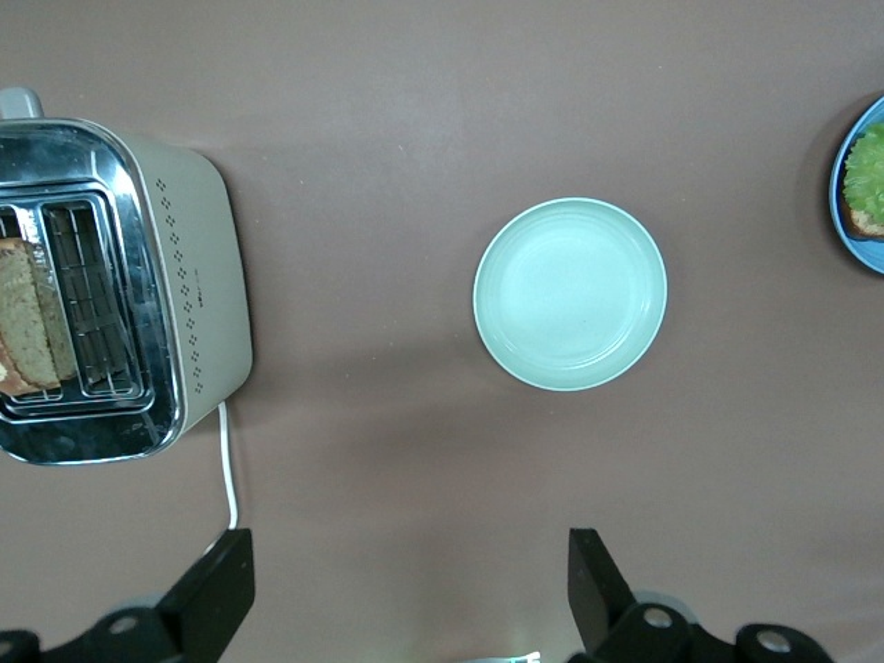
Would pushing the toaster at pixel (125, 217) toward the gripper mean moving it rightward in the camera's view?
Answer:
yes
Which half of the photo could you skip when looking for the toaster at pixel (125, 217), left or right?
Answer:
right
